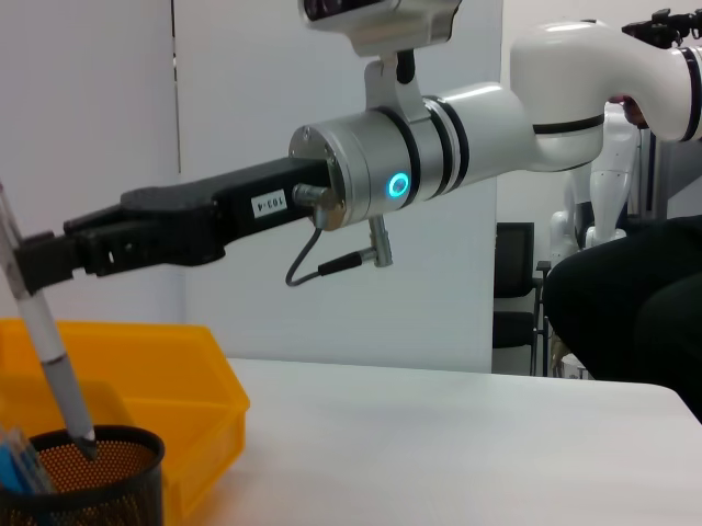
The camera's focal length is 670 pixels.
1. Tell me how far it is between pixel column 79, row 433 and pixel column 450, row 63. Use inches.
Around 23.5 inches
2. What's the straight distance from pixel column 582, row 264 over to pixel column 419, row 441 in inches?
Around 29.6 inches
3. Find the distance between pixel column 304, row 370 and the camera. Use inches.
Around 32.4 inches
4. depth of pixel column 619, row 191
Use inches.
Around 73.7 inches
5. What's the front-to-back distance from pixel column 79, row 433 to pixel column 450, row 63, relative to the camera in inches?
Around 16.8 inches
